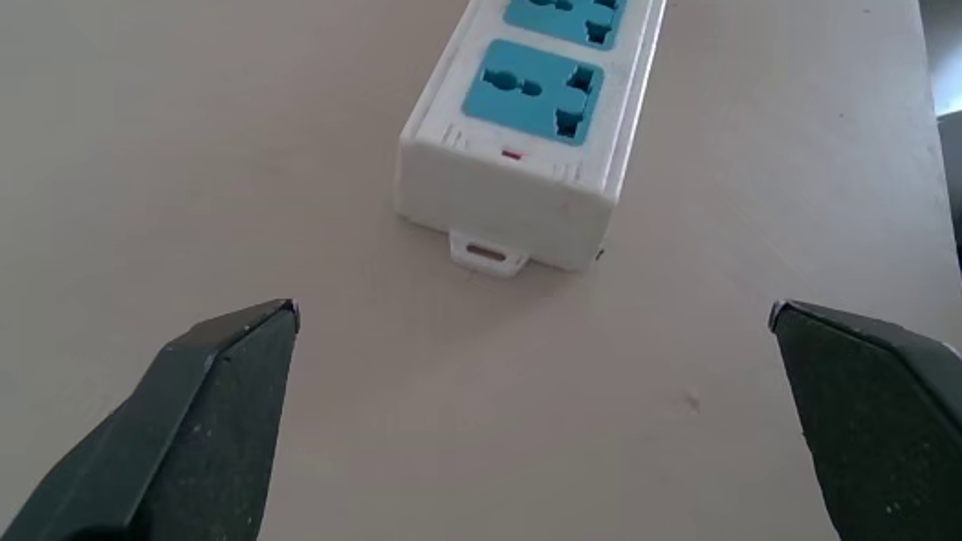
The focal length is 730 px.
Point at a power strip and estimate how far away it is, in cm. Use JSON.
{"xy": [515, 140], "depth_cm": 18.1}
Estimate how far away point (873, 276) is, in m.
0.215
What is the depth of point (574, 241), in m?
0.192
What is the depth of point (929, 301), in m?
0.211
